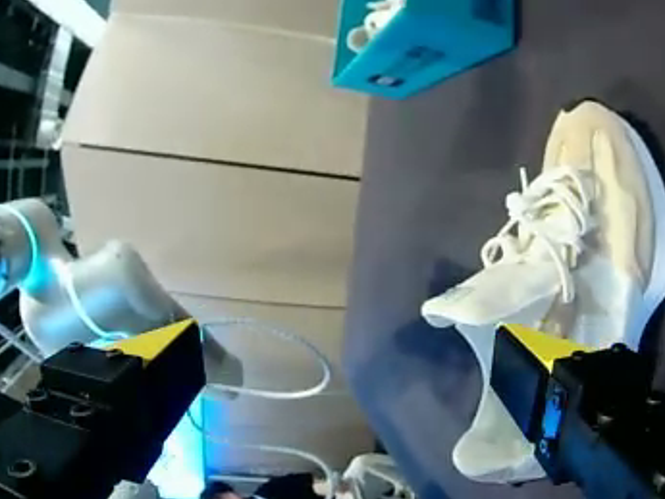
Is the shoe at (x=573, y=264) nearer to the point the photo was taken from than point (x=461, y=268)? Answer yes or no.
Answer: Yes
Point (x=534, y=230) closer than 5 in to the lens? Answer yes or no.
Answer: No
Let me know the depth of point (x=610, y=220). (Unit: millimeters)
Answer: 211 mm or so.
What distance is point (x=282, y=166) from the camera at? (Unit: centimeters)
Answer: Maybe 165.3 cm.
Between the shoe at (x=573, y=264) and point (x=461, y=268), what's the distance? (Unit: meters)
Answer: roughly 0.289 m
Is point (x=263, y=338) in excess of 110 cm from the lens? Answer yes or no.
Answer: Yes
